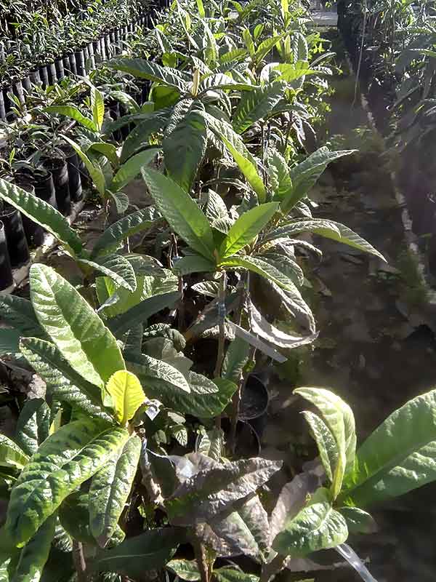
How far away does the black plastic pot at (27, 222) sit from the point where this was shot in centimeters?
321 cm.
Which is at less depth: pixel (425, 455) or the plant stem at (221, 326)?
Pixel (425, 455).
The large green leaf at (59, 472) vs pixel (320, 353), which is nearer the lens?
The large green leaf at (59, 472).
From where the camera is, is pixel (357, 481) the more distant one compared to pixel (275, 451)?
No.
